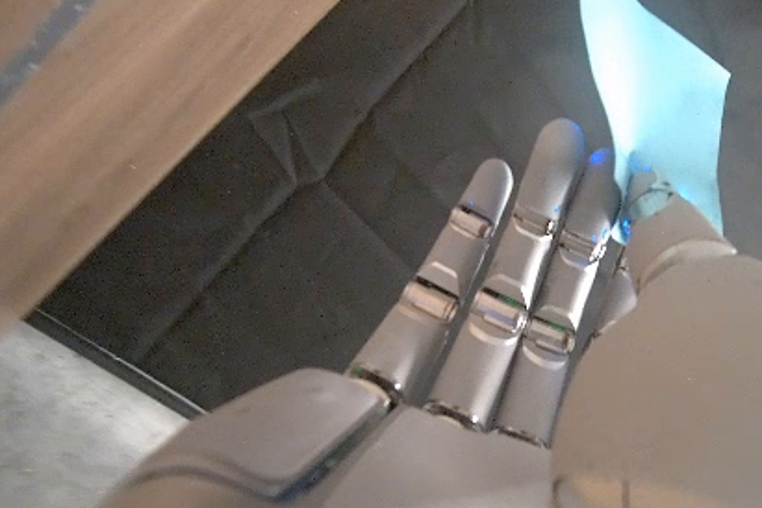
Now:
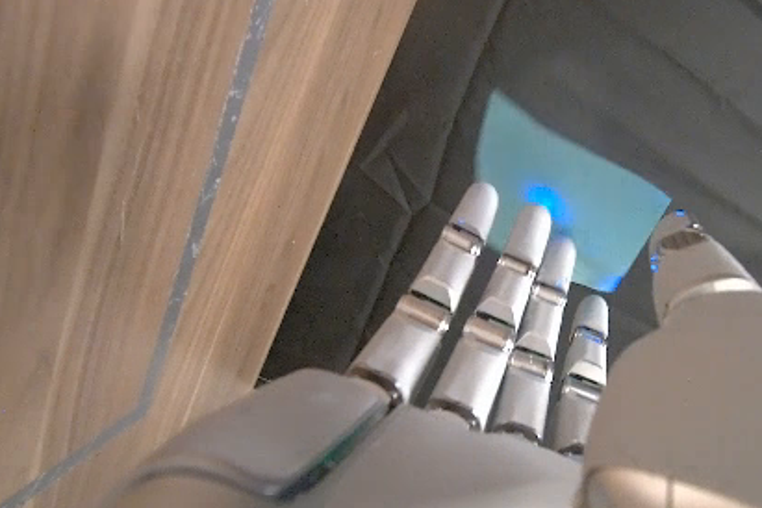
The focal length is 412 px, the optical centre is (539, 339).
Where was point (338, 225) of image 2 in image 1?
[202, 167]
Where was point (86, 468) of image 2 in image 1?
out of view
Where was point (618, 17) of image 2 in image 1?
[547, 86]
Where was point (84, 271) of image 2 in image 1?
out of view
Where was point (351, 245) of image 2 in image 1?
[213, 194]
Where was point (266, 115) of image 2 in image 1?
[129, 21]
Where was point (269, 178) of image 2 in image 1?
[116, 88]
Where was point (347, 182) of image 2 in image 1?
[227, 126]
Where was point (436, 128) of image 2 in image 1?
[347, 111]
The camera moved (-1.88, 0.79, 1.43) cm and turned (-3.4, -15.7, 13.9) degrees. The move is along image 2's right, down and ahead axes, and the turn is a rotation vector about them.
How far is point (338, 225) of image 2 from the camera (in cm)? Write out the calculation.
Same point in image 1: (202, 167)
Lens distortion: small, but non-square pixels can throw off triangulation
Estimated depth ≈ 57.6 cm
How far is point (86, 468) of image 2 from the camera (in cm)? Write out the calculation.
Same point in image 1: out of view, so can't triangulate
Estimated depth ≈ 33.5 cm
